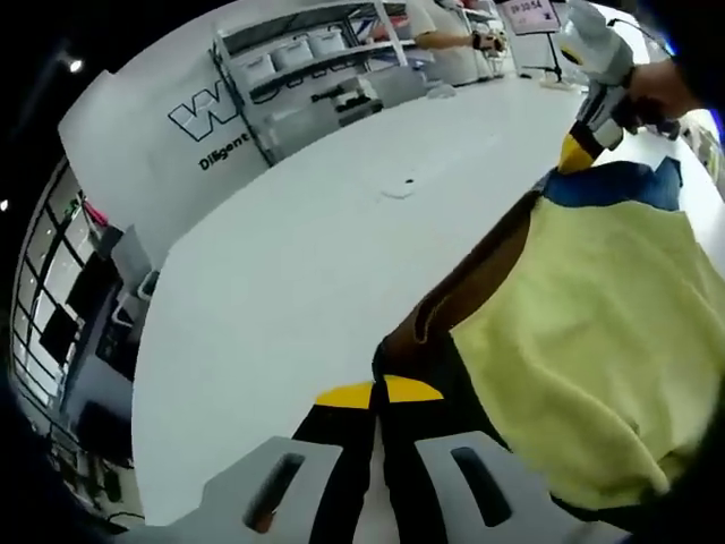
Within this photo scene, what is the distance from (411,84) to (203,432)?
8.558 feet

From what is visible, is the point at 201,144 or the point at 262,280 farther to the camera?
the point at 201,144

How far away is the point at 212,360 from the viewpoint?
0.182 meters

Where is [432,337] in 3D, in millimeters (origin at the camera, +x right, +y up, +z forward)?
(35, -36, 126)

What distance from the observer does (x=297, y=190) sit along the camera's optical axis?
0.405 metres

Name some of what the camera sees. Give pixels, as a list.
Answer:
- wall [147,125]
- person [436,40]

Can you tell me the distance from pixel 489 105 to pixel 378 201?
54.2 centimetres

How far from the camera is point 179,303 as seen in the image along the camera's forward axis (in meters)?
0.294

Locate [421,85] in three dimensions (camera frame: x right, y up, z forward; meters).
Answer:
(0.524, 1.819, 1.789)

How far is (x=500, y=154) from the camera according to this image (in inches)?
10.47

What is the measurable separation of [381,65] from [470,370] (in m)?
3.223

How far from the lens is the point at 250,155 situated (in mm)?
1942

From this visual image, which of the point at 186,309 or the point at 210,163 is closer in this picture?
the point at 186,309

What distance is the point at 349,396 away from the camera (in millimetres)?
88

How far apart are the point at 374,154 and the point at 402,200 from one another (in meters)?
0.202

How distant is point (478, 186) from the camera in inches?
8.94

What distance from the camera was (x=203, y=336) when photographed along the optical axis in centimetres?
21.4

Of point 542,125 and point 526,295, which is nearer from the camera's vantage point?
point 526,295
